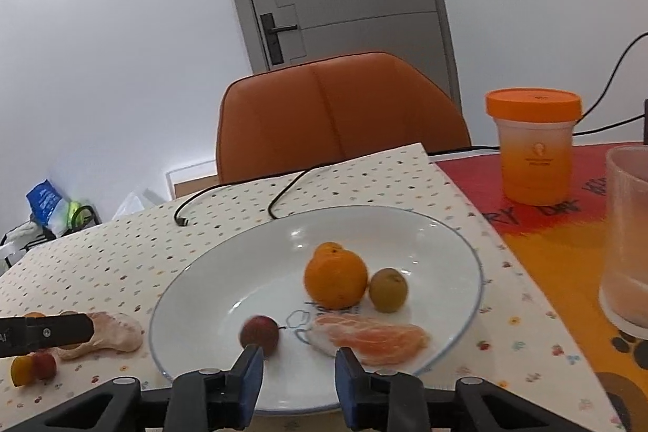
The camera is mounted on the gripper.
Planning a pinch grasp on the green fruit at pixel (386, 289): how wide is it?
25 mm
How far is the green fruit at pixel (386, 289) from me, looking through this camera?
237 mm
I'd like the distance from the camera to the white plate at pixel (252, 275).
307 mm
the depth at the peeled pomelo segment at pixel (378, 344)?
199 mm
